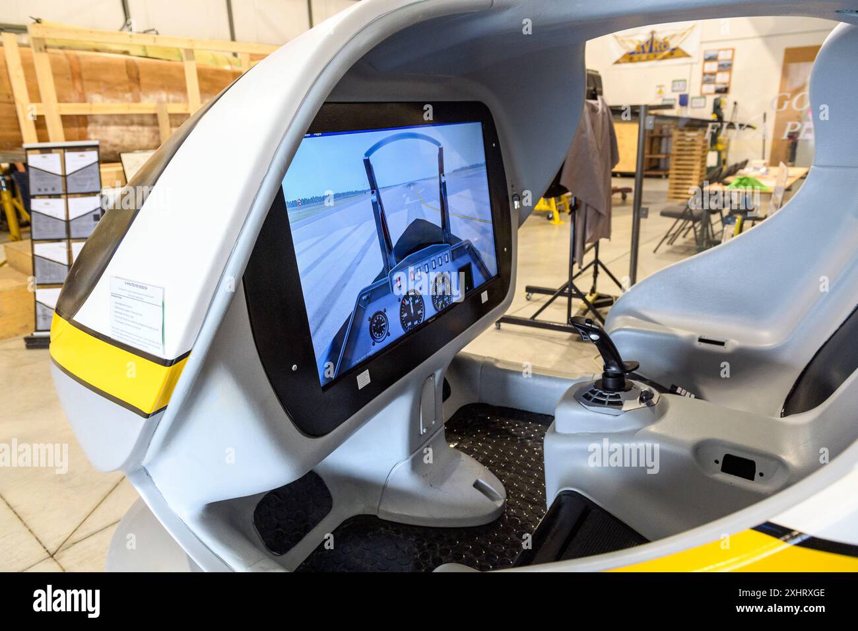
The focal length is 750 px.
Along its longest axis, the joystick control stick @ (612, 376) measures 0.23 m.
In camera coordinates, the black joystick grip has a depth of 1.65 m.
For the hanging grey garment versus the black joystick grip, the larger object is the hanging grey garment.
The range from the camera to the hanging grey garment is 3.80 m.
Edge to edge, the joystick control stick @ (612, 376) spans 0.15 m.
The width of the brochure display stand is 0.40 m.
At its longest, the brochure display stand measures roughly 1.23 m.
